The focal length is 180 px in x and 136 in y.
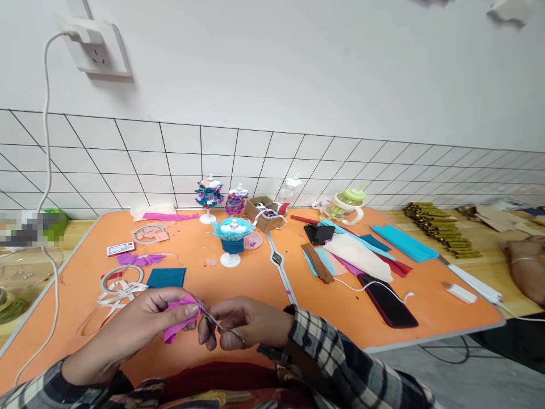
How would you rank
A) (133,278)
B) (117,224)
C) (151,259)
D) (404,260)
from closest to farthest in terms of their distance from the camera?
(133,278) → (151,259) → (117,224) → (404,260)

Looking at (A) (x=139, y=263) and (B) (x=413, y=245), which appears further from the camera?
(B) (x=413, y=245)

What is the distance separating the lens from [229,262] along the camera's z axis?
20.59 inches

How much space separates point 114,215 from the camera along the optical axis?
0.548 metres

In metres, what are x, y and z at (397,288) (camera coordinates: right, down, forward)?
(0.385, 0.351, 0.625)

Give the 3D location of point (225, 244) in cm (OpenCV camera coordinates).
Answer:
(-11.7, 13.2, 42.3)

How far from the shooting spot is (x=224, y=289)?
45.0 cm

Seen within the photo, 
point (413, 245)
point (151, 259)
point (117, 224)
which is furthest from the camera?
point (413, 245)

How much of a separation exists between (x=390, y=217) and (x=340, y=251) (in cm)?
50.8

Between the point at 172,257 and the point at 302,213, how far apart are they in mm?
552

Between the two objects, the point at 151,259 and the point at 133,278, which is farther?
the point at 151,259

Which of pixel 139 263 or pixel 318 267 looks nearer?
pixel 139 263

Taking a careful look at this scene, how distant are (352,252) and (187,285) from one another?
0.540 m

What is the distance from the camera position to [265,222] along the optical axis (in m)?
0.664

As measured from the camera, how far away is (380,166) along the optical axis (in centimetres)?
76.4

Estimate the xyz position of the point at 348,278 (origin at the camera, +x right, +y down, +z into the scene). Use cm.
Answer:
(22.8, 30.4, 58.9)

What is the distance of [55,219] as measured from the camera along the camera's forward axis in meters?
0.495

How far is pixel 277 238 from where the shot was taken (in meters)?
0.667

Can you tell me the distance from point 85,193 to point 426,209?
58.21 inches

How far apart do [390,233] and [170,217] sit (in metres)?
0.896

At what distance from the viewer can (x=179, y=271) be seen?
458 mm

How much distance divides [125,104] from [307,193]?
26.90 inches

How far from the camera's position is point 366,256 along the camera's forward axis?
642 millimetres
